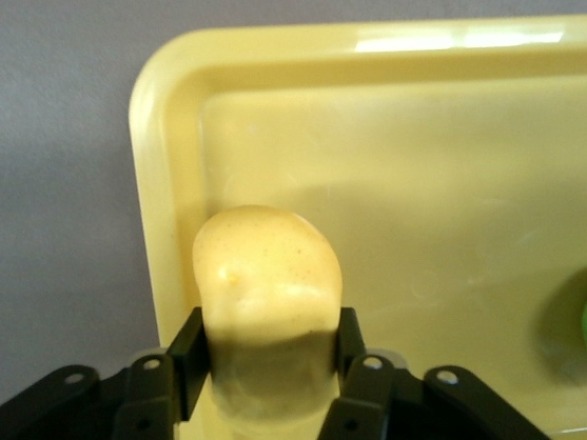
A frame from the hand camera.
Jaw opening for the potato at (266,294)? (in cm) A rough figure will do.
around 5 cm
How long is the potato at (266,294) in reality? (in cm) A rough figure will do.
around 8 cm
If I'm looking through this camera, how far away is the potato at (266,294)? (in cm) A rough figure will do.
around 13 cm
